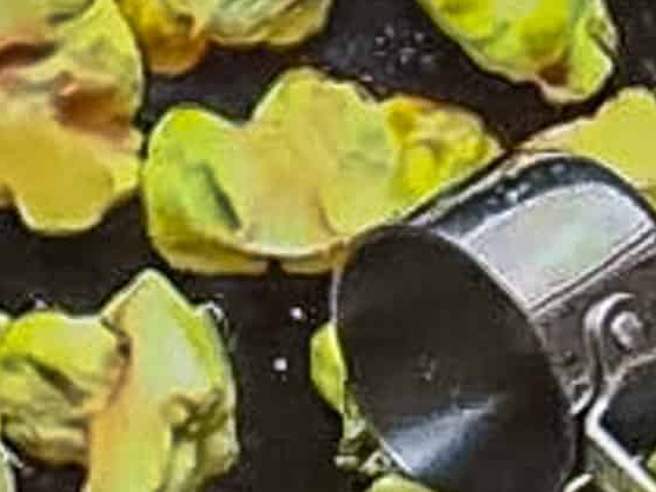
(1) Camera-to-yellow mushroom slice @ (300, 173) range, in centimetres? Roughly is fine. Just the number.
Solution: 96
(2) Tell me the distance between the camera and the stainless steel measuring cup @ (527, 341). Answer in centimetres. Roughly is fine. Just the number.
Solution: 92
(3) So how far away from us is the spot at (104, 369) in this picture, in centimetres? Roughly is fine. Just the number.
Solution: 96
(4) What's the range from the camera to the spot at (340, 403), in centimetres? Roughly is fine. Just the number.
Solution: 97
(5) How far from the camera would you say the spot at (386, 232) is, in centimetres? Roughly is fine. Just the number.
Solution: 93
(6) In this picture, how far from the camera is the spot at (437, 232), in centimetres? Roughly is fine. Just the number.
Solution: 92
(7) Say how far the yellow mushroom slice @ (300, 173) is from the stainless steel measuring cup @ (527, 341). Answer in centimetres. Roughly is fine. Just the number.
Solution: 6
